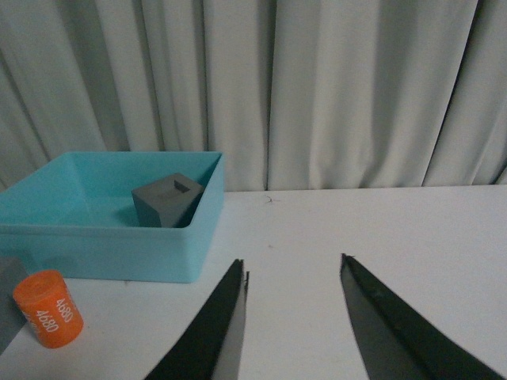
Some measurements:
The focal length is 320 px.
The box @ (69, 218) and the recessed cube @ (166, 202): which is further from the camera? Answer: The box.
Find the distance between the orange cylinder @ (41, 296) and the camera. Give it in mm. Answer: Around 329 mm.
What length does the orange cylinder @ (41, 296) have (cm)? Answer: Around 9.1 cm.
